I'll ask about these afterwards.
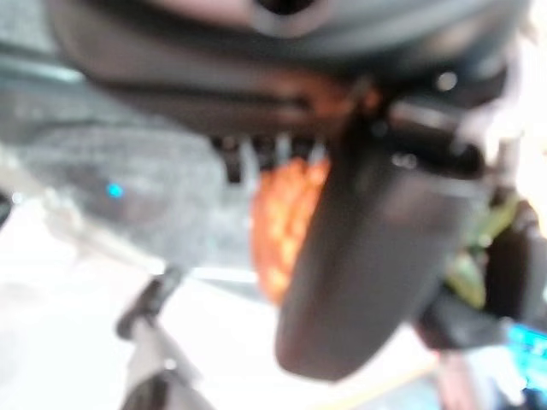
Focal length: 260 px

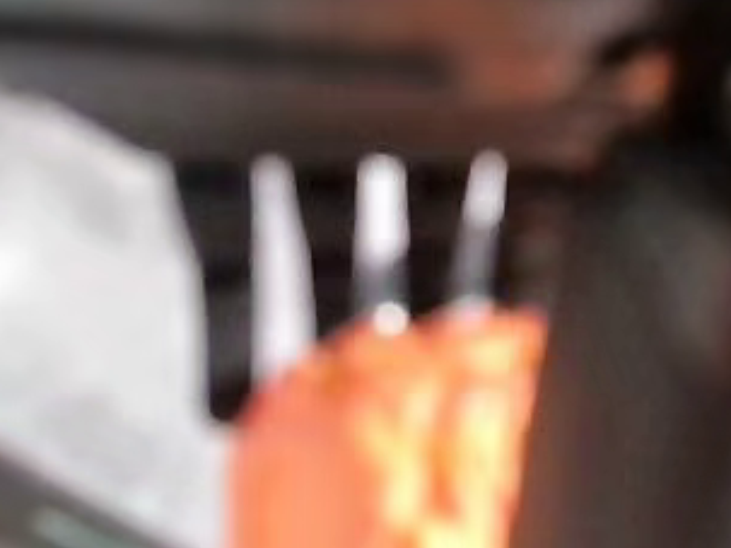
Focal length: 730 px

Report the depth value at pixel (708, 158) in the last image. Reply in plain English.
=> Pixel (708, 158) in the last image is at a depth of 2.0in.
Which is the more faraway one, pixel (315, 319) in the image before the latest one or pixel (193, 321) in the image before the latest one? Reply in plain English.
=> In terms of distance to the camera, between pixel (315, 319) in the image before the latest one and pixel (193, 321) in the image before the latest one the larger belongs to pixel (193, 321) in the image before the latest one.
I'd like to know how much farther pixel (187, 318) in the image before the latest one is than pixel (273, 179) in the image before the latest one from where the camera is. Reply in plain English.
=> Along the depth axis, pixel (187, 318) in the image before the latest one lies beyond pixel (273, 179) in the image before the latest one by 19.2in.
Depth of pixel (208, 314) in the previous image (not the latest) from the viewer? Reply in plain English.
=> The photo places pixel (208, 314) in the previous image (not the latest) at a depth of 25.9in.
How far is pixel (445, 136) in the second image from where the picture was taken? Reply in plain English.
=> Pixel (445, 136) in the second image has a depth from the camera of 2.8in.
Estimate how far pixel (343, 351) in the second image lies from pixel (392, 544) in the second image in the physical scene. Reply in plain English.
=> Straight-line distance, pixel (392, 544) in the second image to pixel (343, 351) in the second image: 1.4in.
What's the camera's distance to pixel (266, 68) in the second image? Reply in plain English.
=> From where the picture was taken, pixel (266, 68) in the second image is about 2.3in away.
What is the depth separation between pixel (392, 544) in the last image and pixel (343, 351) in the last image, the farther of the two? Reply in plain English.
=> Along the optical axis, pixel (343, 351) in the last image is offset behind pixel (392, 544) in the last image by 0.8in.
